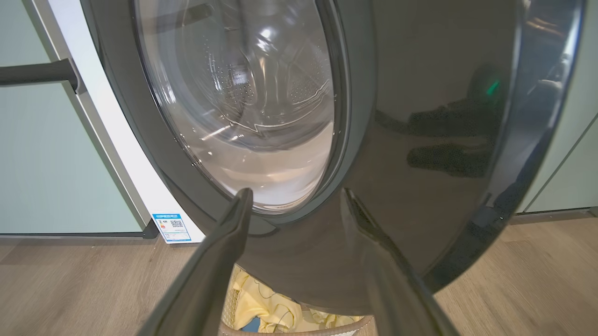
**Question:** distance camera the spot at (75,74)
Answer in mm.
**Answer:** It's about 347 mm away.

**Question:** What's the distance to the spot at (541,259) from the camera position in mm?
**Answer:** Somewhere near 611 mm.

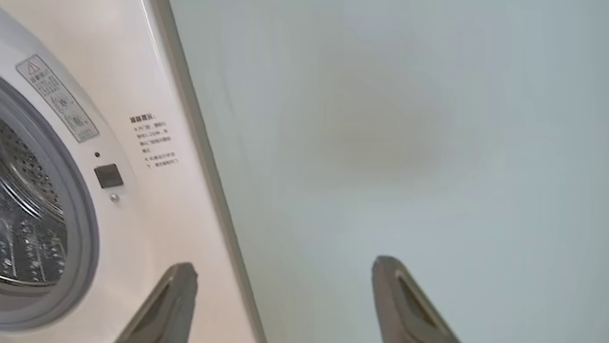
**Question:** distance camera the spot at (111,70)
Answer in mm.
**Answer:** It's about 344 mm away.

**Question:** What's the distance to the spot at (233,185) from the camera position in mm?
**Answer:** Somewhere near 380 mm.

